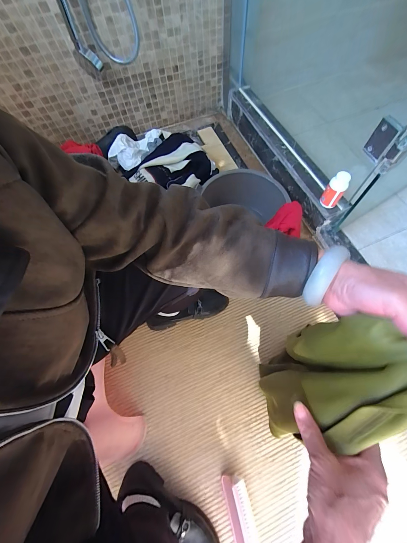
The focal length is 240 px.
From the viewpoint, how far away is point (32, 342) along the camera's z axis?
20.1 cm

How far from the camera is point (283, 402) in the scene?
36.1 cm

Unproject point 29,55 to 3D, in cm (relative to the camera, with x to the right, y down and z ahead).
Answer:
(-70.6, -88.4, 97.2)

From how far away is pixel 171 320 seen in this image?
64.2cm

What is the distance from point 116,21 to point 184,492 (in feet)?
5.961

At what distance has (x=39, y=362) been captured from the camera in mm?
213

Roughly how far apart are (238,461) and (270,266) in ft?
1.839

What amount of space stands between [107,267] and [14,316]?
96mm

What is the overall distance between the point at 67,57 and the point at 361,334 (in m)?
1.506

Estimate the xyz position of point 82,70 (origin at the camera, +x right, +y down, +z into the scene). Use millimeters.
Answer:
(-538, -906, 1062)

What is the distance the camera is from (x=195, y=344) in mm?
687

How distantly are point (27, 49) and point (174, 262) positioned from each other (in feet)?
4.229

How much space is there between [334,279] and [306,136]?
1053mm

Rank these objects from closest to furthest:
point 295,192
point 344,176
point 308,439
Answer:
point 308,439 → point 344,176 → point 295,192

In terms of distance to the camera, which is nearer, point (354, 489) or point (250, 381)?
point (354, 489)

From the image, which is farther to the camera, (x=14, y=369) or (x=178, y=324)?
(x=178, y=324)

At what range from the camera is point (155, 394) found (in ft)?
2.111

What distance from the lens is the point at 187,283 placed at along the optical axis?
0.274 metres

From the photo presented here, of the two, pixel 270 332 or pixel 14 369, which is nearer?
pixel 14 369

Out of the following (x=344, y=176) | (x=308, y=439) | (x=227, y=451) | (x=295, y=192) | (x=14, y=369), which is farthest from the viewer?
(x=295, y=192)

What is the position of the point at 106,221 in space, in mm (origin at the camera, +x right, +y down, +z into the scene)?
(-83, -44, 211)

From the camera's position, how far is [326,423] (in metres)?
0.256

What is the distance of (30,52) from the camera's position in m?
0.959
